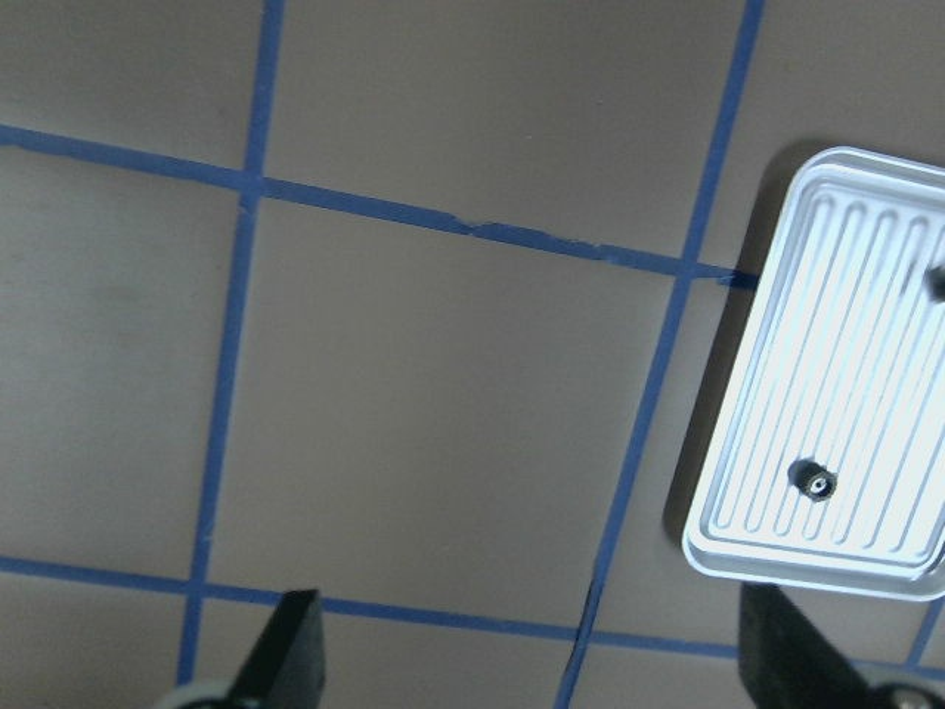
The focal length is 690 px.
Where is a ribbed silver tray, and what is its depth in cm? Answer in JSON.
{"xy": [858, 356], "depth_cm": 40.9}
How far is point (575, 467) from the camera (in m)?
0.413
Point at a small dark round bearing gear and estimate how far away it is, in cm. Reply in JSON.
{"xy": [811, 476], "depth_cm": 41.6}
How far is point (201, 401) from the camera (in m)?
0.383
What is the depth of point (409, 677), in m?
0.441
